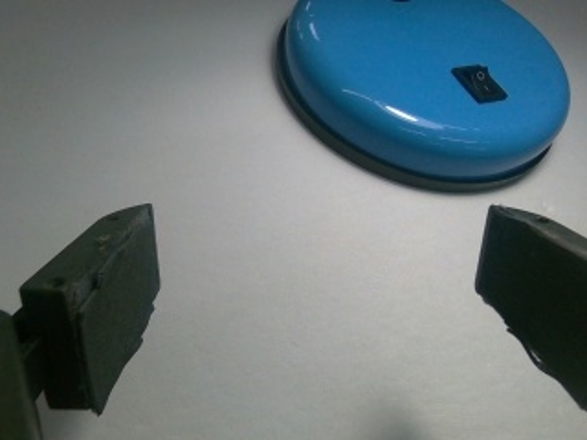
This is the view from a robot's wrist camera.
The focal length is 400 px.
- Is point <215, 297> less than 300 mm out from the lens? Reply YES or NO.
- YES
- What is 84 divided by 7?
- 84 divided by 7 is 12.
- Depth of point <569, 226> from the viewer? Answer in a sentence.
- The range from the camera to point <569, 226> is 173 mm.
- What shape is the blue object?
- It is round, like a low disc with a rounded edge.
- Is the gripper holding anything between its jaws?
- No, nothing.
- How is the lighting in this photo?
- Dim, with darker corners
